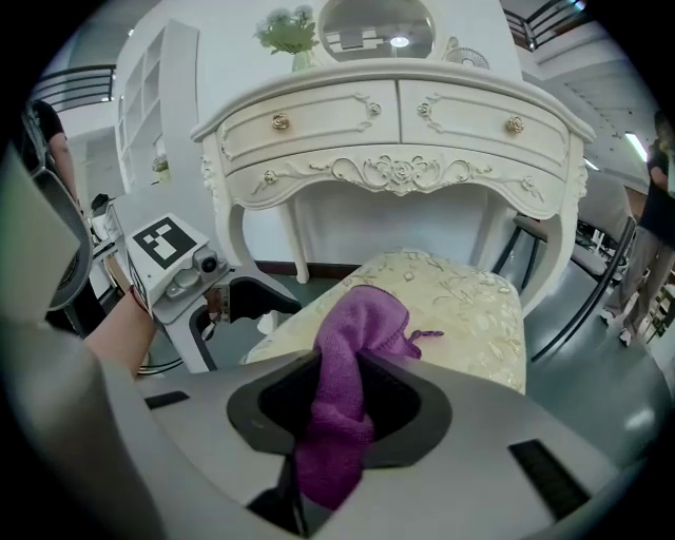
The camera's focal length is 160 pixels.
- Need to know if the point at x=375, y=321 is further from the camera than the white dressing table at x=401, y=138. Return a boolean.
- false
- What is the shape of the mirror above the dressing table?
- The mirror has a rounded, oval shape.
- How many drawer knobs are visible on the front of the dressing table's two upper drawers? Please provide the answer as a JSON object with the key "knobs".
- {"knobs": 4}
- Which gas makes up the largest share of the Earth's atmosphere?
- Nitrogen makes up the largest share of the Earth's atmosphere.
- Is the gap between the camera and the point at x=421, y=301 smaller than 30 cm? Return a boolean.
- true
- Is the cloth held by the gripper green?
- No, the cloth held by the gripper is purple.
